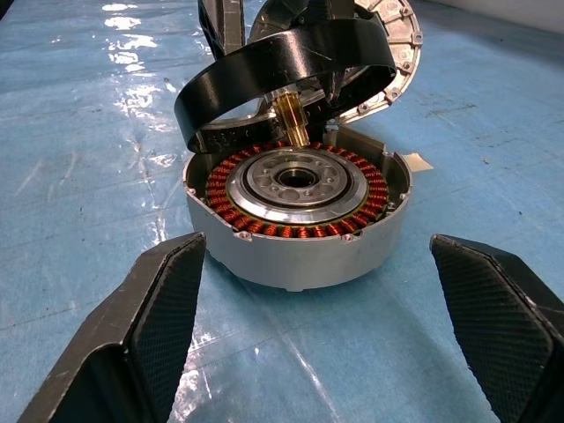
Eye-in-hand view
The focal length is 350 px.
Input: How far is pixel 292,296 beyond the motor housing at 300,243 as seen from the camera? Report lengths in cm. Leave out the unit.
Output: 3.2
Input: Say how far the motor housing at 300,243 is from pixel 35,216. Report lengths in cm. Leave out the unit.
Output: 15.1
Input: How far is pixel 35,216 from where the picture was taken? Report lengths in cm. Leave out the unit.
Output: 17.9
Input: For pixel 98,292 and pixel 343,387, how much farther from the camera is the first? Report lengths in cm. Leave out the unit.
Output: 2.7
Input: Please report the distance between the lens and pixel 137,303. Report lengths in cm. Leave out the unit.
Output: 6.6
Input: Now find how far pixel 98,292 is from pixel 137,303. Report lengths in cm. Leave out the unit.
Output: 9.5
Input: Tell me the distance from the viewpoint to pixel 473,233. Report lengths in cm. Leave out the unit.
Output: 17.3
Input: Would pixel 508,370 be more than 9.1 centimetres from the camera in this shot?
Output: Nope.
